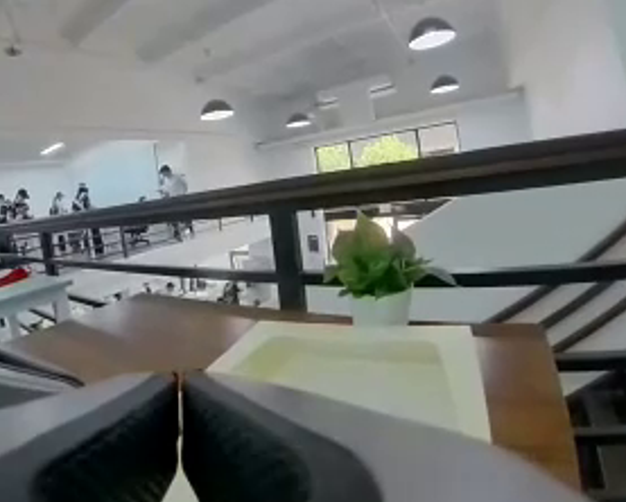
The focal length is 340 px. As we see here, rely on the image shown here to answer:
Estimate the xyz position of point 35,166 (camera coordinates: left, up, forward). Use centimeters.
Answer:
(416.0, 125.9, 393.8)

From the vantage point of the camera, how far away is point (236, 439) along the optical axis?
8.2 cm

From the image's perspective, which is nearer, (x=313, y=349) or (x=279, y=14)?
(x=313, y=349)

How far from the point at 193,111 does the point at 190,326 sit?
5.272 m

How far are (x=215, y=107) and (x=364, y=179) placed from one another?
14.437ft

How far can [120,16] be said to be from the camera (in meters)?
3.231

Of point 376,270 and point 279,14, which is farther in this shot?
point 279,14

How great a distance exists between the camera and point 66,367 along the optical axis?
0.506 meters

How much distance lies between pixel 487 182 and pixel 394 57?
574.1 cm

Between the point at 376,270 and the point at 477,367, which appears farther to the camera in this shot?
the point at 376,270

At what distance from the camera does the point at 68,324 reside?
708 mm

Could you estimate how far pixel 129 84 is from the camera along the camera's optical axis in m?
4.245

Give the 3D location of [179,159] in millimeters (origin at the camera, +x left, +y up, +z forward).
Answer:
(2054, 1459, 5024)

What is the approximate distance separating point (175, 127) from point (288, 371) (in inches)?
207.16

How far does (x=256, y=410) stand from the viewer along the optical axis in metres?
0.083

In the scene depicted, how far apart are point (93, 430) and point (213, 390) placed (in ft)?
0.123

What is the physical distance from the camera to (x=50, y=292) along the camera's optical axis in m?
1.055

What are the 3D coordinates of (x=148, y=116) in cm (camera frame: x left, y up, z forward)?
(240.0, 205.9, 450.5)

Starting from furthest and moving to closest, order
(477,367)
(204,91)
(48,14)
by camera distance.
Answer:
(204,91)
(48,14)
(477,367)

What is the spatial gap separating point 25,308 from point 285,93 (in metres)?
6.088

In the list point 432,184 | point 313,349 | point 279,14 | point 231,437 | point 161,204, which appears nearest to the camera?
point 231,437

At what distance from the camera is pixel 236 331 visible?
694mm

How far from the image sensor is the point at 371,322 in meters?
0.553
